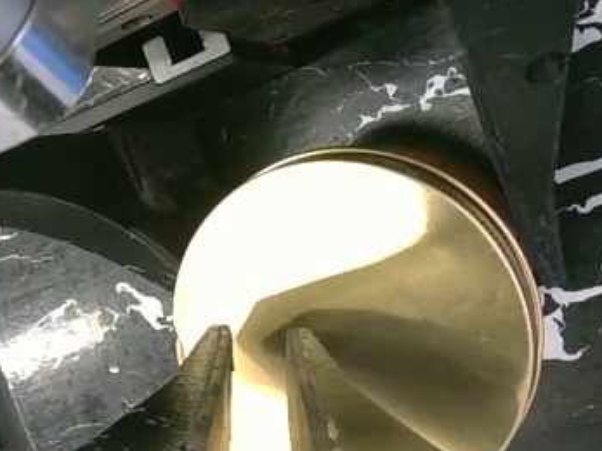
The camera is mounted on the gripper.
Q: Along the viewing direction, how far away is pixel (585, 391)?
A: Estimated at 19.7 centimetres.
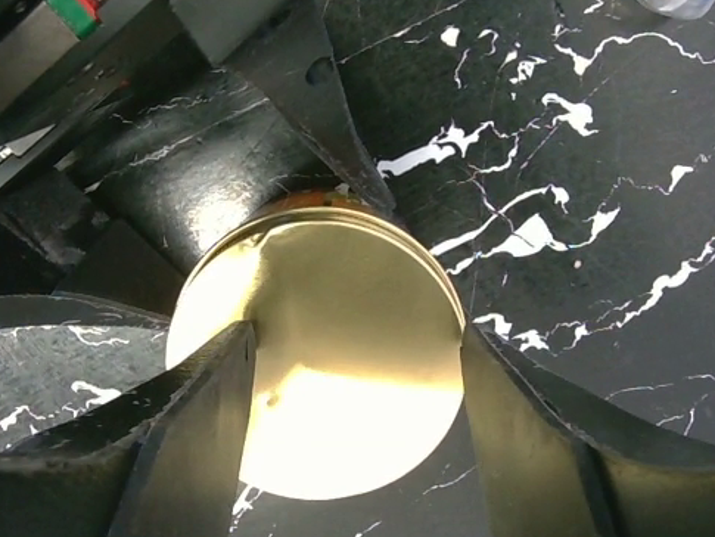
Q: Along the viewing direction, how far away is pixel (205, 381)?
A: Estimated at 10.5 centimetres.
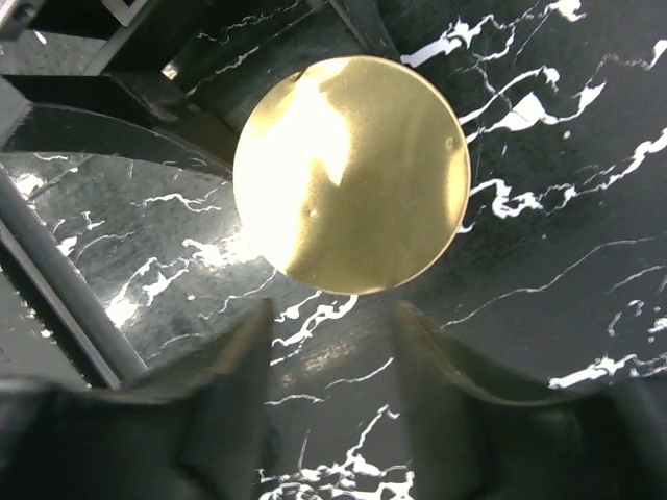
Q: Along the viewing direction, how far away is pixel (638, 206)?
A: Estimated at 19.9 centimetres.
